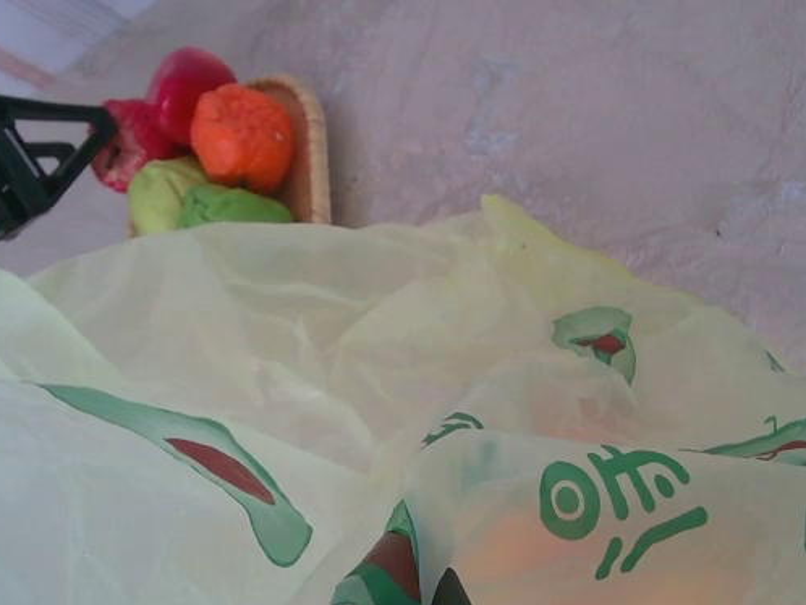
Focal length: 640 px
Prompt: Suppose the orange fruit @ (241,133) gets bumped leftward in the photo. Does that move it toward the centre? Return JSON.
Response: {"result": "no"}

Prompt: In photo terms, if a rope tied to the orange fruit @ (241,133) is pulled leftwards, does the orange fruit @ (241,133) move toward the centre or away from the centre? Return JSON.
Response: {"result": "away from the centre"}

